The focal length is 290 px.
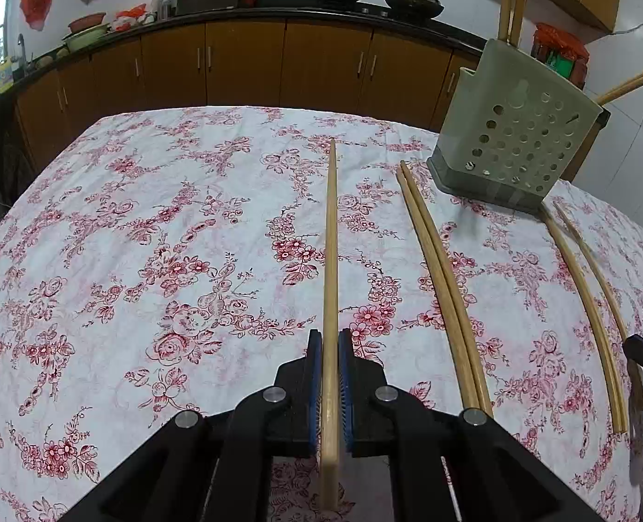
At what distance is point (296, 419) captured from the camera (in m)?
0.066

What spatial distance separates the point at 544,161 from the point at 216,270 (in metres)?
0.283

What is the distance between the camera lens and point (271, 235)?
172mm

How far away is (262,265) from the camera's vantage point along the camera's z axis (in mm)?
157

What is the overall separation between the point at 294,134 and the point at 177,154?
0.379ft

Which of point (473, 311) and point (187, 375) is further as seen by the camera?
point (473, 311)

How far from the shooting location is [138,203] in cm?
18.0

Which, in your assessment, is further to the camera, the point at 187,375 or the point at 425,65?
the point at 425,65

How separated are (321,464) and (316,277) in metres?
0.096

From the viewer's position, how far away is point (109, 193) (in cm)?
18.4

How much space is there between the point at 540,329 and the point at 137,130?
431 mm

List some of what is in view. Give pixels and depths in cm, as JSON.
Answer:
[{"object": "long wooden chopstick", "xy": [331, 244], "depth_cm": 16.3}, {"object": "green perforated utensil holder", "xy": [516, 151], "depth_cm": 19.1}]

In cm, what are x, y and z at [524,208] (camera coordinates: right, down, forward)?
(20.8, -5.5, 23.7)

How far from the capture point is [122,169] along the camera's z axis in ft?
0.676

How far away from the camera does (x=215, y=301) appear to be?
0.139 m

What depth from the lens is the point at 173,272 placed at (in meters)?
0.146

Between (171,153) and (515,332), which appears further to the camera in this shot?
(171,153)

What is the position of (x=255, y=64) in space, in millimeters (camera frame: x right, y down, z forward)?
(-312, -907, 1066)
